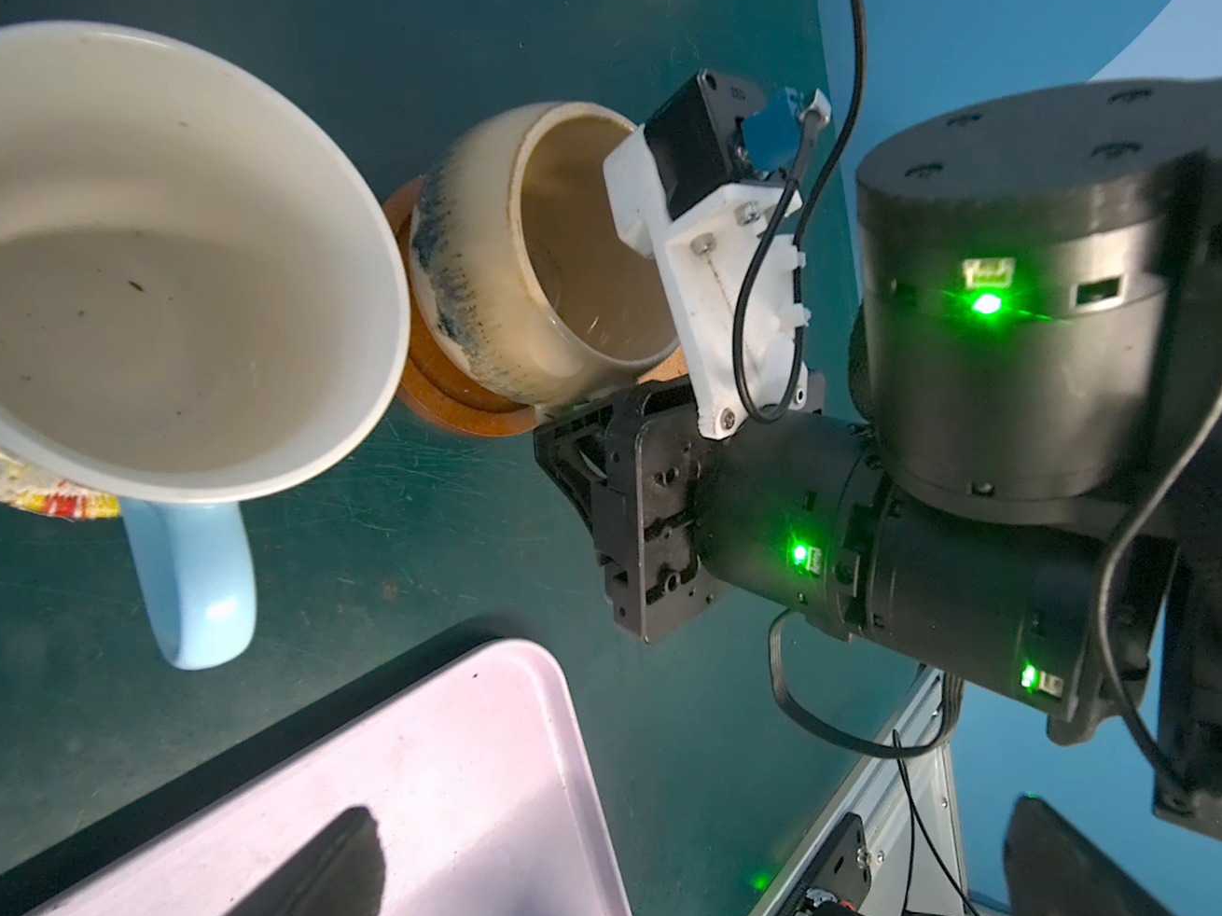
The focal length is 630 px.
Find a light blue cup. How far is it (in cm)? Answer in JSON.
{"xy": [129, 256], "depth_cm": 18.8}
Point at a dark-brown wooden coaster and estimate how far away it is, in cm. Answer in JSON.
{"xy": [448, 410], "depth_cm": 26.4}
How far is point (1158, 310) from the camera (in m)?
0.098
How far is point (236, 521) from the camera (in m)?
0.136
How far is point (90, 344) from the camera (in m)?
0.182
